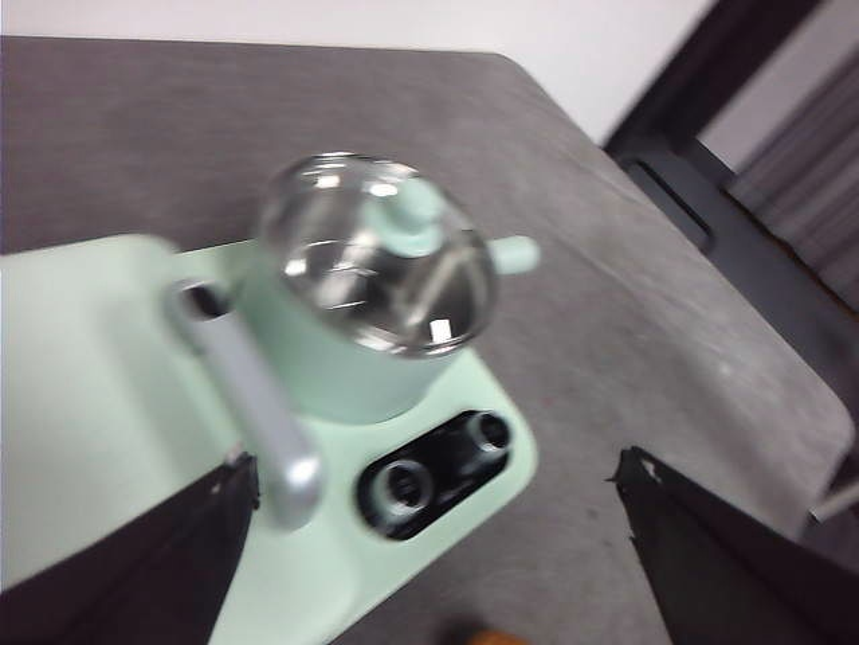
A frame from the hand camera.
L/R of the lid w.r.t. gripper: left
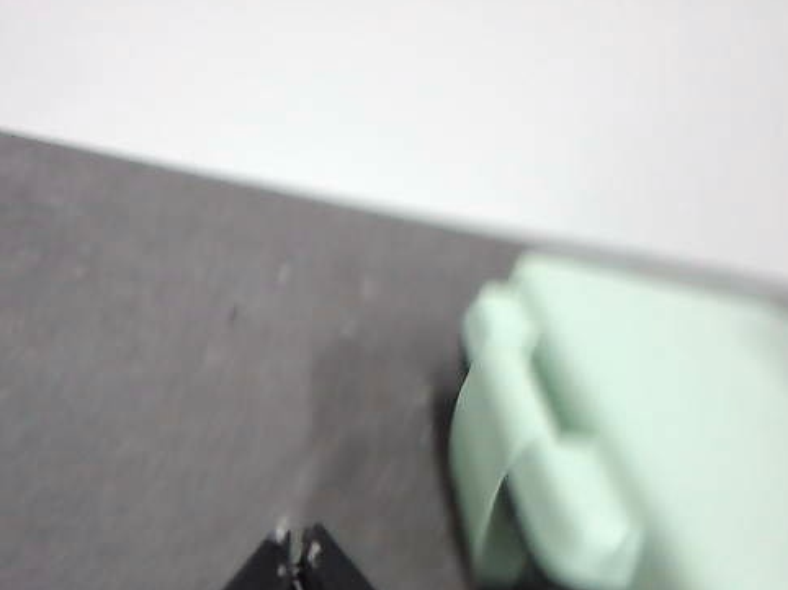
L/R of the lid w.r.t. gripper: right
